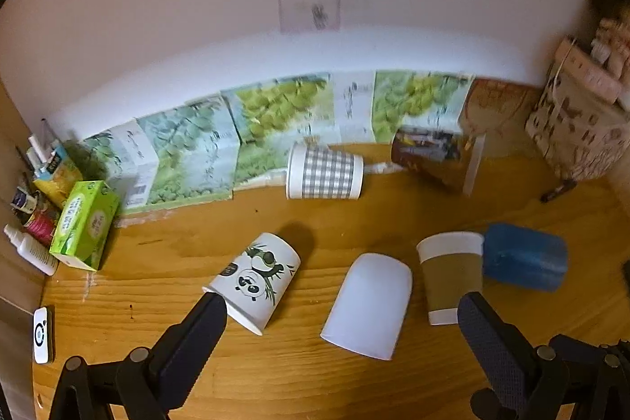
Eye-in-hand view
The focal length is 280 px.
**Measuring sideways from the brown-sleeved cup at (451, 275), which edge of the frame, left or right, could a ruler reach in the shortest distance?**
right

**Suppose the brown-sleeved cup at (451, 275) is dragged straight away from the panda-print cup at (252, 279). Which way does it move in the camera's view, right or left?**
right

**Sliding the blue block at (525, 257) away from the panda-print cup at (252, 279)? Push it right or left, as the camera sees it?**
right

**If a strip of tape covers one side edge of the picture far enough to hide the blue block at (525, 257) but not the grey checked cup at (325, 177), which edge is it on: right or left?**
right

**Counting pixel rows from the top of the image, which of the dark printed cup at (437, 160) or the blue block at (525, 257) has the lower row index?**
the dark printed cup

